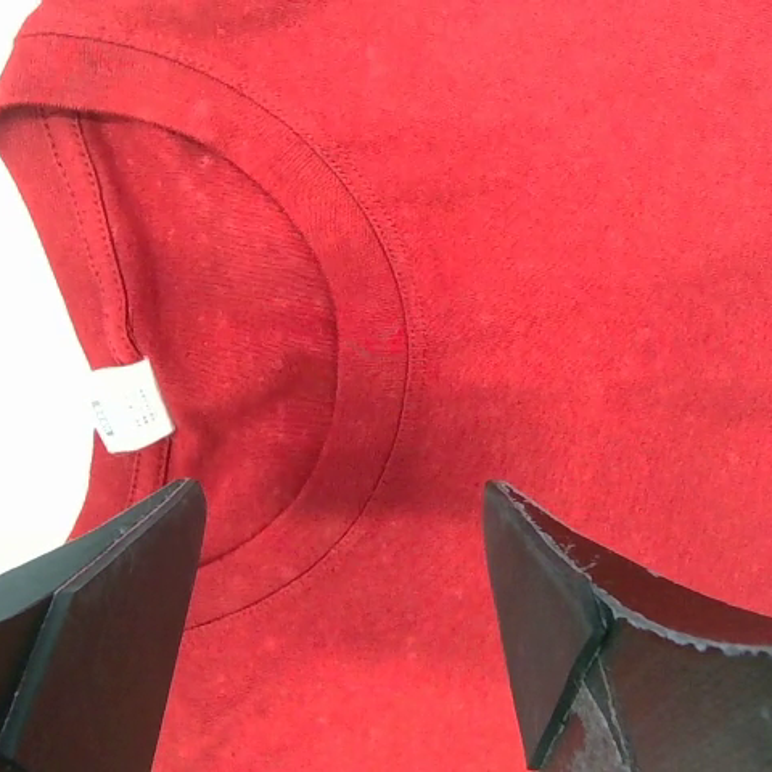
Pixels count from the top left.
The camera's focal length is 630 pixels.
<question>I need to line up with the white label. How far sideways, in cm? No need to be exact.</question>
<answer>Probably 6 cm to the left.</answer>
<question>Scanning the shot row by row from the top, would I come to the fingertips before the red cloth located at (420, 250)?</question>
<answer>No.</answer>
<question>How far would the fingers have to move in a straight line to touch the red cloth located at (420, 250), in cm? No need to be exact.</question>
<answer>roughly 7 cm</answer>
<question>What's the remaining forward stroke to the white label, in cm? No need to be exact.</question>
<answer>4 cm more.</answer>
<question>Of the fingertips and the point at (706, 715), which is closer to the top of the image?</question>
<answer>The fingertips are nearer the top of the image than the point at (706, 715).</answer>
